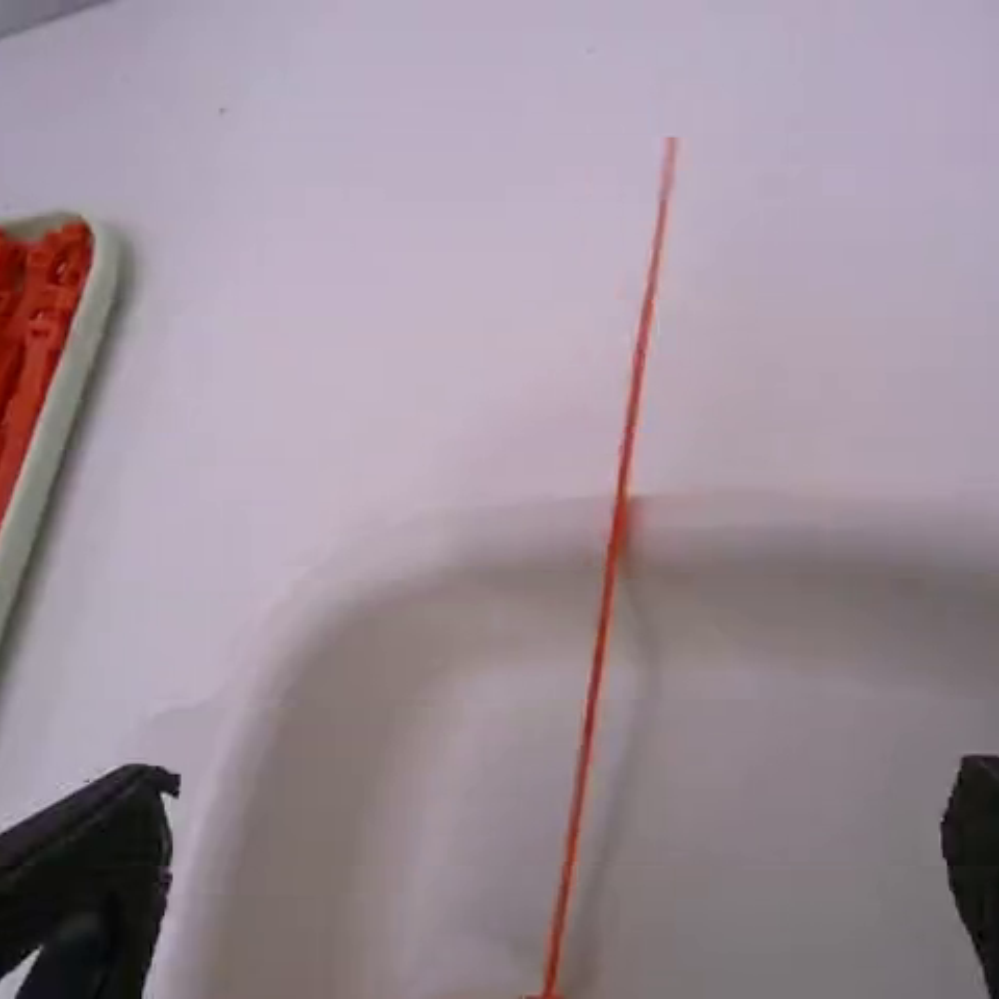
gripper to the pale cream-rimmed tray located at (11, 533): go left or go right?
left
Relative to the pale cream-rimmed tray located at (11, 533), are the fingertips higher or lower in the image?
lower
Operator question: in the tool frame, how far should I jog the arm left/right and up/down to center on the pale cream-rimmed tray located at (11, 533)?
left by 6.5 inches / down by 1.5 inches
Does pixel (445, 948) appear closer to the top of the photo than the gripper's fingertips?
no
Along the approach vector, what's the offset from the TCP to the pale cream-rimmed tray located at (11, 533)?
5.6 inches
